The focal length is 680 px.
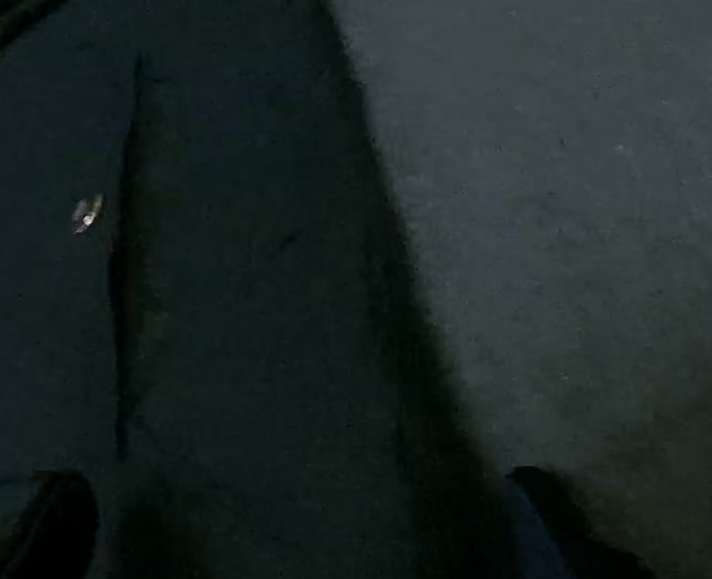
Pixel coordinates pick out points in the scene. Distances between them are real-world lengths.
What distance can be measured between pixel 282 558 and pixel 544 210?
94 mm

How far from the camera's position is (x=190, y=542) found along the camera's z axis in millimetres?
125

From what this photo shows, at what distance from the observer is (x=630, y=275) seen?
0.437ft

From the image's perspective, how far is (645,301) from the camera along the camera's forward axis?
0.129 meters

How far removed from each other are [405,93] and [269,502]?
0.123 m

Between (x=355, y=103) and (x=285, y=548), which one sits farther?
(x=355, y=103)

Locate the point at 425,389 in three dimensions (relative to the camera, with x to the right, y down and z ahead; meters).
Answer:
(0.015, 0.021, 0.142)

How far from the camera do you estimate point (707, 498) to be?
10.7 cm

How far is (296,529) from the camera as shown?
119 mm

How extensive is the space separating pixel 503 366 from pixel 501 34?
0.329 ft

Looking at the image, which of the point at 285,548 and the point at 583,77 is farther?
the point at 583,77

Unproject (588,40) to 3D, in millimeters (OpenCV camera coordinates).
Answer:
(63, -66, 166)

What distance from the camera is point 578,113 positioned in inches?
6.21

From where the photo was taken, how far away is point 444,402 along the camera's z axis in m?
0.142

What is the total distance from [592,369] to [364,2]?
0.157m

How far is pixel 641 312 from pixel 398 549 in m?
0.066

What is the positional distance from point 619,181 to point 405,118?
0.067m

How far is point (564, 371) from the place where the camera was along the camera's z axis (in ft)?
0.432

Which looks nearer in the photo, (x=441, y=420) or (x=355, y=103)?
(x=441, y=420)

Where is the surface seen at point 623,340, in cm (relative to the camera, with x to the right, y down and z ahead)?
(5.4, 1.0, 12.8)

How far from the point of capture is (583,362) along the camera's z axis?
13.0 centimetres
